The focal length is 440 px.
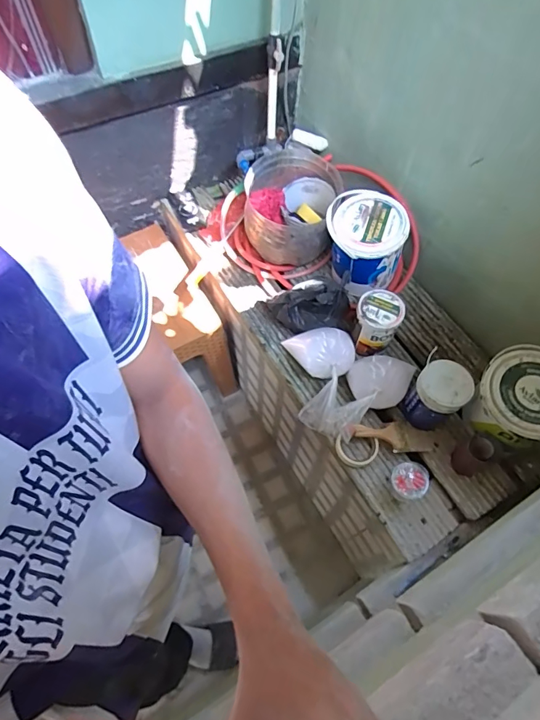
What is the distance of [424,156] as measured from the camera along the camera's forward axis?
1131 millimetres

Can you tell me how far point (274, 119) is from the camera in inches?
48.32

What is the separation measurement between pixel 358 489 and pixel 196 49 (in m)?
1.086

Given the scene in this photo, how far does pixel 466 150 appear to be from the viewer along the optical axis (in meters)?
1.033

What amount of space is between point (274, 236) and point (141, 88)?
0.454 metres

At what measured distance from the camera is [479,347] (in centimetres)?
110.3

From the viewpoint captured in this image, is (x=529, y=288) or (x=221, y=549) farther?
(x=529, y=288)

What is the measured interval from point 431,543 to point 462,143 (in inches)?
36.41

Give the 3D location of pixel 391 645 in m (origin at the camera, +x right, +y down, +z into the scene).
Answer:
(0.171, 0.400, 0.611)

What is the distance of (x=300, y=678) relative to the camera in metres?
0.305

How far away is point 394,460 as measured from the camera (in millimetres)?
997

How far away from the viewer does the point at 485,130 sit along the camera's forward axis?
97.6cm

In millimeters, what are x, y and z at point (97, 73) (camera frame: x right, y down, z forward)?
(-383, -637, 970)

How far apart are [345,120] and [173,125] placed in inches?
19.16

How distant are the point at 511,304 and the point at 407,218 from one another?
12.60 inches

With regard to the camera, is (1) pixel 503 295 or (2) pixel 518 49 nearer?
(2) pixel 518 49

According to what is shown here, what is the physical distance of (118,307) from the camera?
13.72 inches

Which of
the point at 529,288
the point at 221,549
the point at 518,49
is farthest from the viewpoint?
the point at 529,288

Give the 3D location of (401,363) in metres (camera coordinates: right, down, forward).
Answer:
(0.315, 0.008, 1.043)

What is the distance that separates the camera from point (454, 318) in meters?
1.152

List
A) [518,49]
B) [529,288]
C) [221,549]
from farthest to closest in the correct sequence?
[529,288]
[518,49]
[221,549]

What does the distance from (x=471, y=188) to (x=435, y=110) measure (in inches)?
8.28

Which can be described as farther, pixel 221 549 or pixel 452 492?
pixel 452 492
